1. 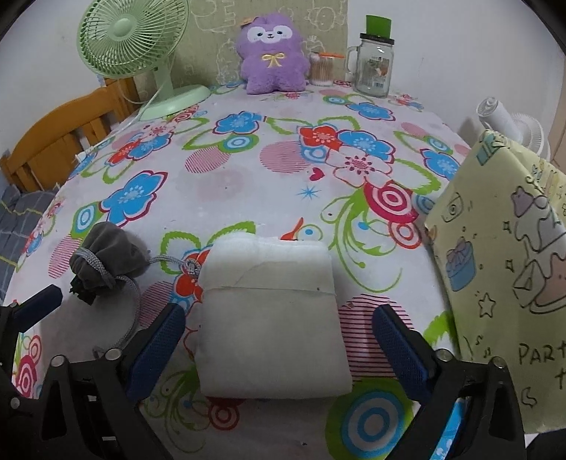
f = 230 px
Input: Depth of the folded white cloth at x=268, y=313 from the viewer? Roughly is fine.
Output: 10 centimeters.
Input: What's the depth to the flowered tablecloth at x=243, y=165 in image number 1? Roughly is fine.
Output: 22 centimeters.
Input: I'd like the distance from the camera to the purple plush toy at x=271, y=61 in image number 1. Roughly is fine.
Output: 35 centimeters.
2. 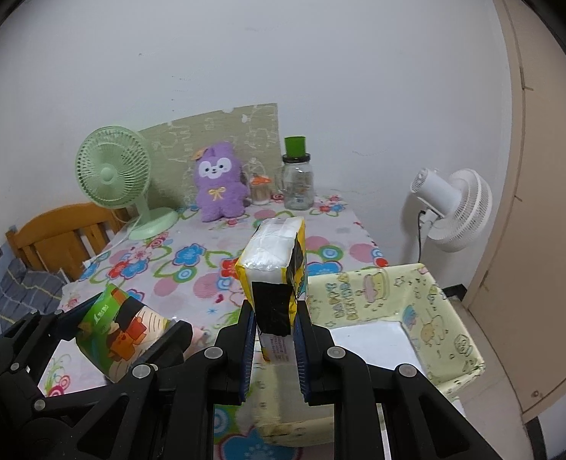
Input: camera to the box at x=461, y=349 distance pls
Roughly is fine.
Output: 15 centimeters.
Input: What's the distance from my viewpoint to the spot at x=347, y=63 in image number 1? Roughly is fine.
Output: 44 centimeters.
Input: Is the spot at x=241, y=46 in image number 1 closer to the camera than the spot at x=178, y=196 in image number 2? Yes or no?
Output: Yes.
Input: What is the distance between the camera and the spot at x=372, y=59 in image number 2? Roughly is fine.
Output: 54 centimeters.
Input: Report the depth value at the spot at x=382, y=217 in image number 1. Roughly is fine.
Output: 17 centimeters.
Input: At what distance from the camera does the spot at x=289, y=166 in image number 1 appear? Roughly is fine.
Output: 22 centimeters.
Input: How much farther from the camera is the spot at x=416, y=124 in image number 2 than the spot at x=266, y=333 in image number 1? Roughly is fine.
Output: 55 centimeters.
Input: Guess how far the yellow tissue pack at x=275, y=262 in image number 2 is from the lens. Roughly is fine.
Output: 9 centimeters.
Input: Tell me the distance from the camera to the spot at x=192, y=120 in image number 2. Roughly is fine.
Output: 60 centimeters.
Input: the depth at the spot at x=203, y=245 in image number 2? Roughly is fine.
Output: 50 centimeters.
